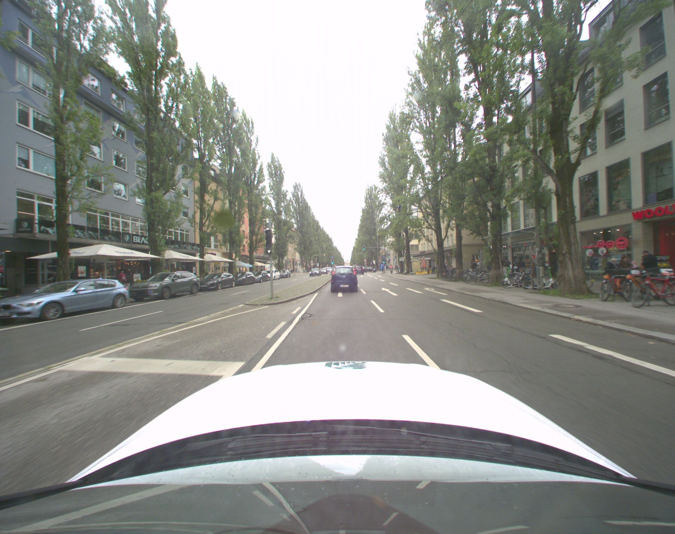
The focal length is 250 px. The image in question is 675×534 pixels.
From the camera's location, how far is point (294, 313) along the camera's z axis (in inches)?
331

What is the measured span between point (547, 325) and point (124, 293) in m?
16.7

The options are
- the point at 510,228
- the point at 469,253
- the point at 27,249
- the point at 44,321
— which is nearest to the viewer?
the point at 44,321

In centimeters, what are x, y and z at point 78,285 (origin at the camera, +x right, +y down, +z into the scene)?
(-1081, 81, 1034)

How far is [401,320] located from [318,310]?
128 inches

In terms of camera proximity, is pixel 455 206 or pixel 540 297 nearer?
pixel 540 297

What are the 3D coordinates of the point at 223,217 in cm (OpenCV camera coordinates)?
(-1408, -562, 2996)

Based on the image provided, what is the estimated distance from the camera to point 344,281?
48.6 ft

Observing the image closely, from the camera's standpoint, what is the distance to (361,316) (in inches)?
305

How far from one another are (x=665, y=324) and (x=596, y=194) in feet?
56.6

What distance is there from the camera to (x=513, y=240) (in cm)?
2561

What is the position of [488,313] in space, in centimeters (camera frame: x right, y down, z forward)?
(457, 148, 792)

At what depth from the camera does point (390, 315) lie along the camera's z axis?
7.97 meters

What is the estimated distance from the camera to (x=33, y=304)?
8.72 m

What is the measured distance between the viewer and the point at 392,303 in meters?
10.6

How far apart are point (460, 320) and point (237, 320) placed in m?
6.31

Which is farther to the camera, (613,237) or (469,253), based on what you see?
(469,253)

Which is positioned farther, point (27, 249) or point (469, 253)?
point (469, 253)

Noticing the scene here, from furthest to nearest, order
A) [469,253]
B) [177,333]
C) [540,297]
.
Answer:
1. [469,253]
2. [540,297]
3. [177,333]

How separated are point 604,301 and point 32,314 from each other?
2023 centimetres

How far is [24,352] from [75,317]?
5555 mm

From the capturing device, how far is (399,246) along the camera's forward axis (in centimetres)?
4827

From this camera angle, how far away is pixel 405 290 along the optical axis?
15874 mm
